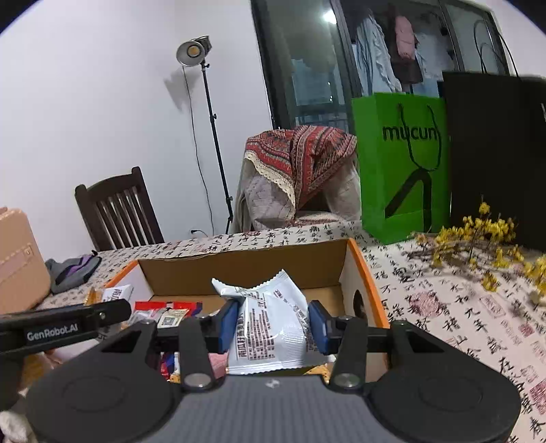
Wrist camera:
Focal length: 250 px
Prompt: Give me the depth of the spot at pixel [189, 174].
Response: About 162.5cm.

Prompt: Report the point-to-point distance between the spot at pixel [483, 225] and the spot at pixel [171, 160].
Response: About 154.8cm.

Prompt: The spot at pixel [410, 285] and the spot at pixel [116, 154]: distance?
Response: About 117.8cm.

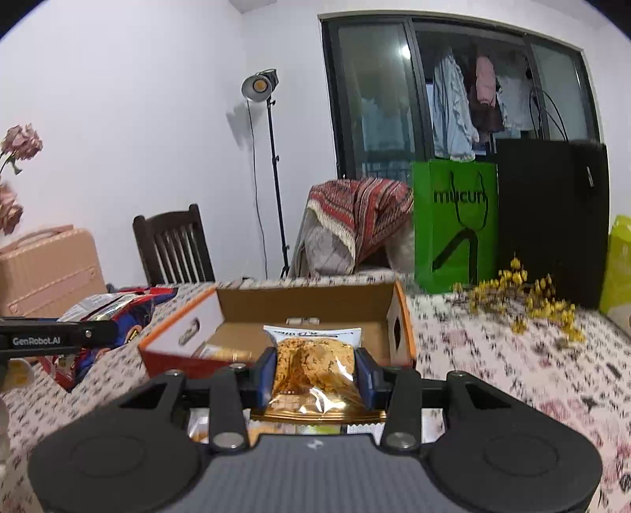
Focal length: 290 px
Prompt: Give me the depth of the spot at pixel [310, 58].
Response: About 158.6cm.

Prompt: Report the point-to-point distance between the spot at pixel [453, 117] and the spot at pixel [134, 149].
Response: About 237.9cm.

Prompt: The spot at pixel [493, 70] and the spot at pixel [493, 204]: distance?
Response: About 244.6cm.

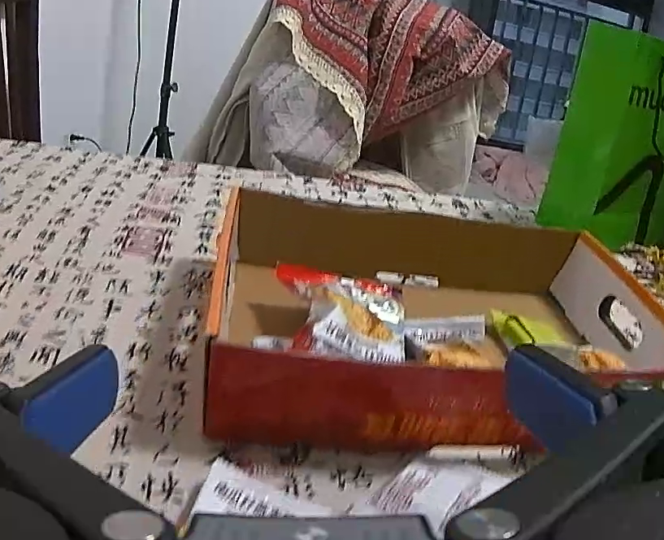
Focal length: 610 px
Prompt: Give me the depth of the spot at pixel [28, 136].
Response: About 110.0cm.

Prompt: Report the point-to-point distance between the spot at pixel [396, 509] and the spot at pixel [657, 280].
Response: About 50.9cm.

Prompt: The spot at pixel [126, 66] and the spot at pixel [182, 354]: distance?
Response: About 158.2cm.

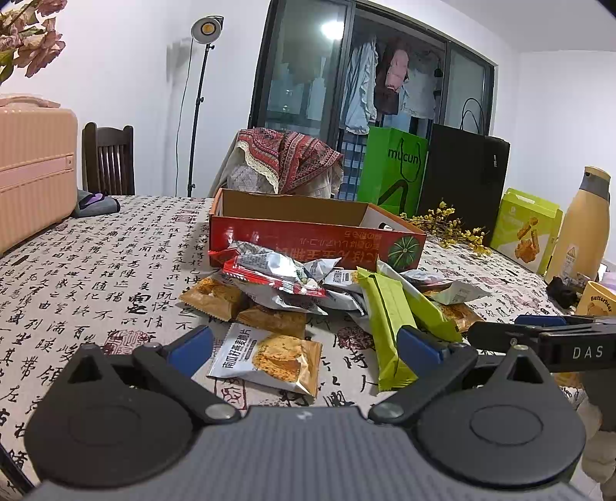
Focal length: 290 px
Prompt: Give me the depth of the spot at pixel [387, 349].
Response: About 22.0cm.

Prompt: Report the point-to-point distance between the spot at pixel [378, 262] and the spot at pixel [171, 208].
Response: About 51.2cm.

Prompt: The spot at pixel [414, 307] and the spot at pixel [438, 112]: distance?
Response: About 331.7cm.

